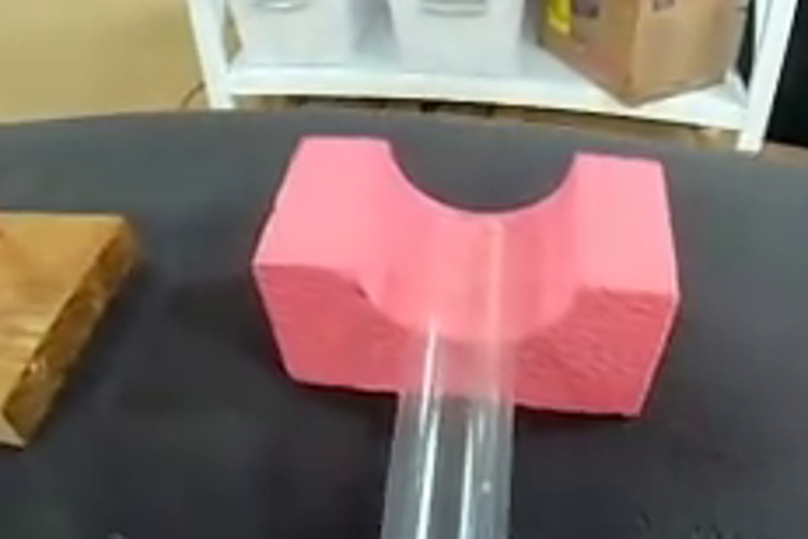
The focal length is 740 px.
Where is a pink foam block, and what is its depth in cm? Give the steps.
Location: (365, 260)
Edge pixels: (256, 256), (675, 291)
Size in the image = √((675 − 256)² + (291 − 256)²) = 420 px
Physical size ≈ 8.0 cm
Distance = focal length × physical size / size in the image = 740 × 8.0 / 420 = 14.1 cm
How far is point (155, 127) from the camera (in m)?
0.24
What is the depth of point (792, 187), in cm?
21.4
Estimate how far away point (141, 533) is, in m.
0.14
